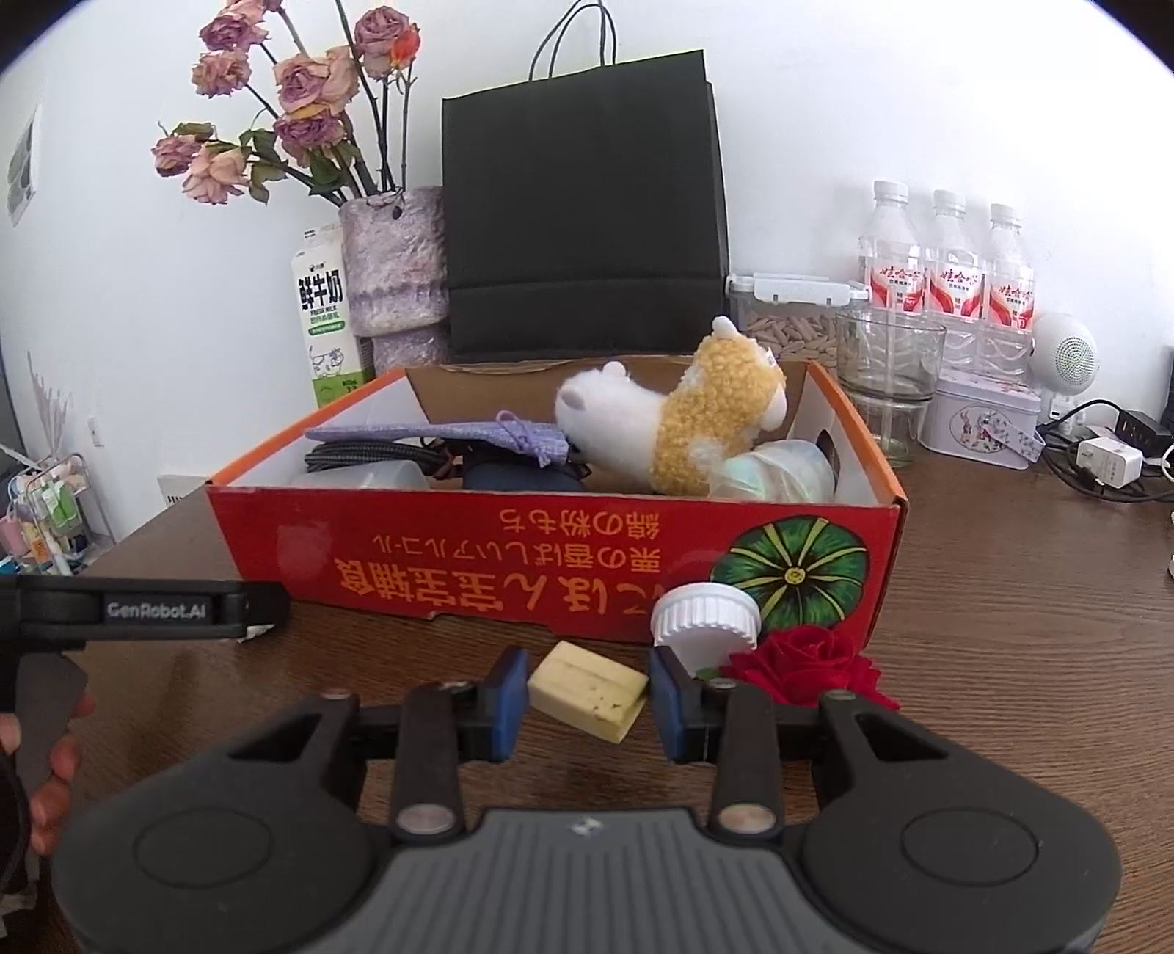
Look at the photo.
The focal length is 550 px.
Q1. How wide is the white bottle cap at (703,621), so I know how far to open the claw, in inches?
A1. Approximately 1.5in.

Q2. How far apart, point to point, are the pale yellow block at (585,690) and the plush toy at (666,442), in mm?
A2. Approximately 191mm.

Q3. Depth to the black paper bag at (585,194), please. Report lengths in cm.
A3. Approximately 39.4cm.

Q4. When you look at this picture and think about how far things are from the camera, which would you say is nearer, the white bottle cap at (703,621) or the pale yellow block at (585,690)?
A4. The pale yellow block.

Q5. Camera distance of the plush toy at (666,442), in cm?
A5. Approximately 29.9cm.

